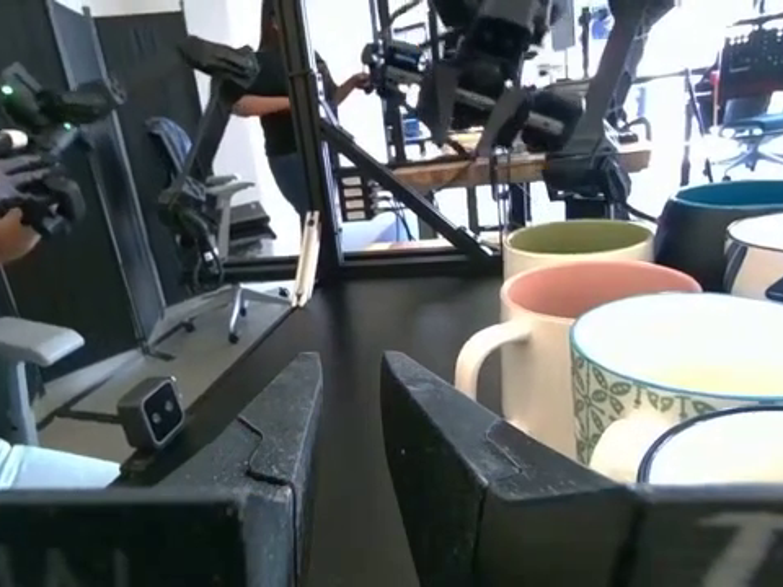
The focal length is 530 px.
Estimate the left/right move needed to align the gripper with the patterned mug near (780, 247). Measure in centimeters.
right by 19.9 centimeters

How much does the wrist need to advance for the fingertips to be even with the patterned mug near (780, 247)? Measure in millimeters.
approximately 133 millimeters

